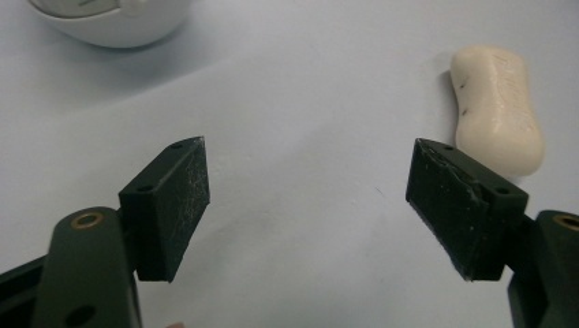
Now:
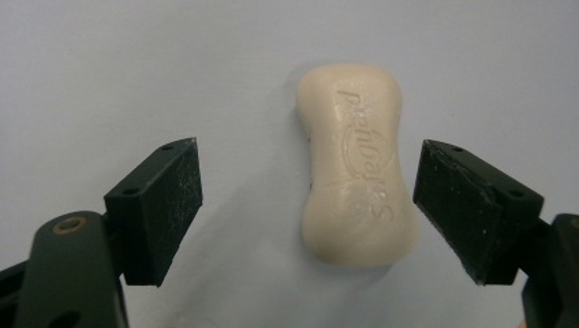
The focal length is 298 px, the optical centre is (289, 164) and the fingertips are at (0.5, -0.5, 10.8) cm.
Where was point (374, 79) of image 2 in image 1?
[514, 55]
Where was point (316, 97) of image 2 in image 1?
[476, 57]
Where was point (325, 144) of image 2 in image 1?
[484, 83]
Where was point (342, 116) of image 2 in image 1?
[496, 69]
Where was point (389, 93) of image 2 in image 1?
[524, 64]
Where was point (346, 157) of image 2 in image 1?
[500, 92]
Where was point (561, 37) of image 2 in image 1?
out of view
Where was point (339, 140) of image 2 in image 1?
[495, 81]
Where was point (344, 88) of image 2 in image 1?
[497, 54]
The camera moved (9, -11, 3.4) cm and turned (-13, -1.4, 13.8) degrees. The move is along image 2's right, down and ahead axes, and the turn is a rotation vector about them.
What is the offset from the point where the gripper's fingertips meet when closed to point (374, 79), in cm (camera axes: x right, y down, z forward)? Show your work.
Match in image 1: (514, 55)
Lens distortion: small
Without the rotation = (514, 55) rotated by (13, 1.4, -13.8) degrees = (513, -97)
Parallax in y = -97 − 79 = -176 px
Pixels from centre = -97 − 164 = -261 px
Depth = (focal length × move down − pixels from centre × move ahead) ÷ parallax = (298 × (-11) − (-261) × 3.4) ÷ (-176) = (-3278 − (-887.4)) ÷ (-176) = -2390.6 ÷ (-176) = 13.6 cm
Right of the camera = (x − centre x) × depth ÷ focal length = (374 − 289) × 13.6 ÷ 298 = 3.9 cm
Down from the camera = (y − centre y) × depth ÷ focal length = (79 − 164) × 13.6 ÷ 298 = -3.9 cm
Offset = (right, down, depth) − fingertips = (3.9, -3.9, 13.6) − (0.5, -0.5, 10.8) = (3.4, -3.4, 2.8) cm
Would closing now pinch that exact spot? no
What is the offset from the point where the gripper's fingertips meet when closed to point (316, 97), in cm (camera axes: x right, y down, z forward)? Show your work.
Match in image 1: (476, 57)
Lens distortion: small
Without the rotation = (476, 57) rotated by (13, 1.4, -13.8) degrees = (469, -82)
Parallax in y = -82 − 97 = -179 px
Pixels from centre = -82 − 164 = -246 px
Depth = (focal length × move down − pixels from centre × move ahead) ÷ parallax = (298 × (-11) − (-246) × 3.4) ÷ (-179) = (-3278 − (-836.4)) ÷ (-179) = -2441.6 ÷ (-179) = 13.6 cm
Right of the camera = (x − centre x) × depth ÷ focal length = (316 − 289) × 13.6 ÷ 298 = 1.2 cm
Down from the camera = (y − centre y) × depth ÷ focal length = (97 − 164) × 13.6 ÷ 298 = -3.1 cm
Offset = (right, down, depth) − fingertips = (1.2, -3.1, 13.6) − (0.5, -0.5, 10.8) = (0.7, -2.6, 2.8) cm
Would closing now pinch that exact spot? no
